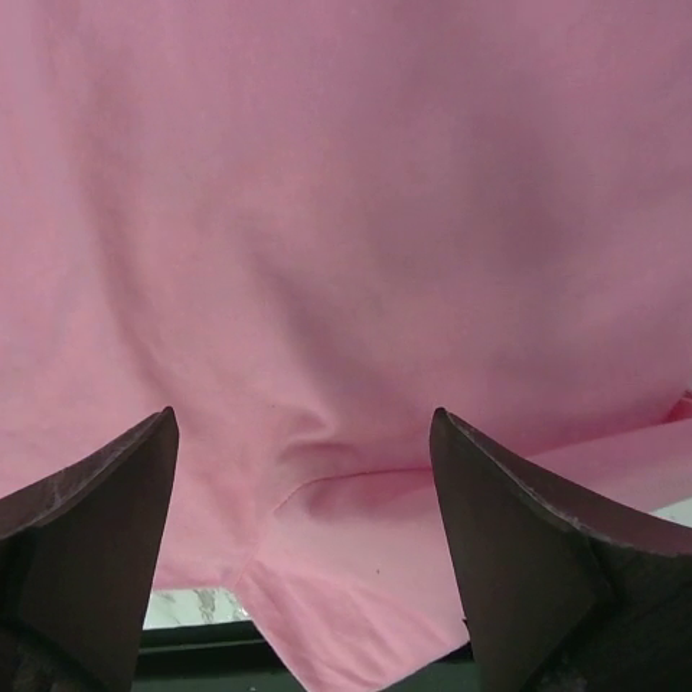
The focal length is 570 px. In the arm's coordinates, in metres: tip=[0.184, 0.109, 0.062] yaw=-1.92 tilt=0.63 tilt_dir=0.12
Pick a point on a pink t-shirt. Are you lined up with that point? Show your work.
Pink t-shirt: at (306, 224)
Going straight down, the gripper lands at: (349, 362)
Offset right in the image ≈ -0.015 m
Offset up in the image ≈ 0.047 m
Image right, in the arm's axes = (cos(yaw), sin(yaw)) = (cos(-1.92), sin(-1.92)) = (-0.342, -0.940)
Image up, in the arm's axes = (-sin(yaw), cos(yaw)) = (0.940, -0.342)
Move = offset right × image right + offset up × image up = -0.015 × (-0.342, -0.940) + 0.047 × (0.940, -0.342) = (0.049, -0.002) m
New position = tip + move = (0.184, 0.109) + (0.049, -0.002) = (0.233, 0.107) m
Length of the move = √(0.049² + (-0.002)²) = 0.049 m
Lined up (within 0.02 m)? 0.049 ≥ 0.02, so no
